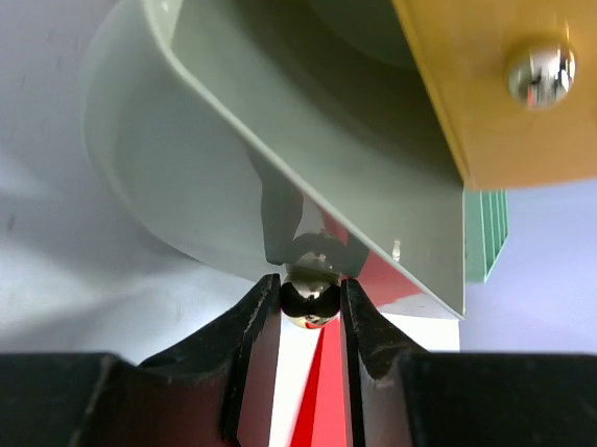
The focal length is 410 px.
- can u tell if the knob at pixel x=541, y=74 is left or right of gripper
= right
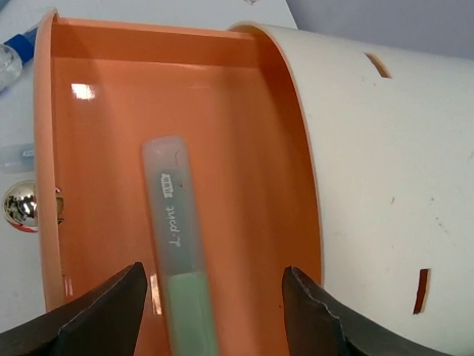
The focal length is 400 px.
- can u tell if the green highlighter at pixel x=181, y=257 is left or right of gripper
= left
